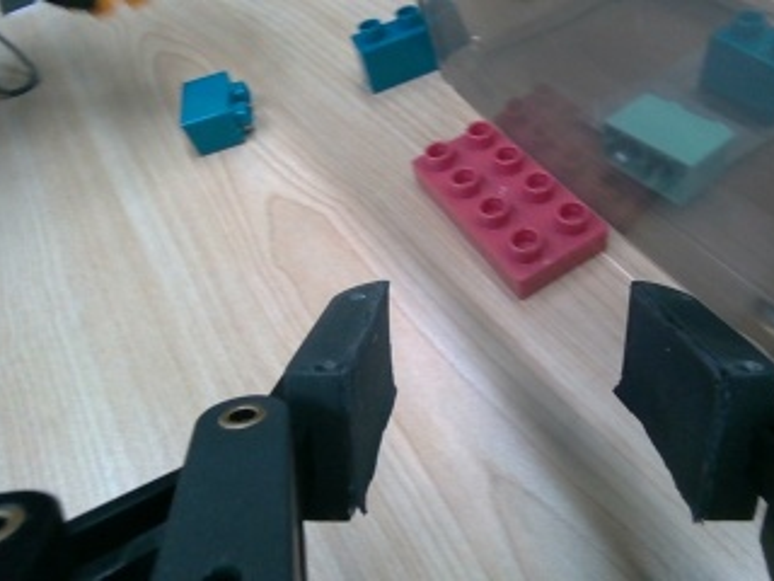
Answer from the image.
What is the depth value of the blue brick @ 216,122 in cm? 20.2 centimeters
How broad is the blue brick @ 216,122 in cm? 2.7 centimeters
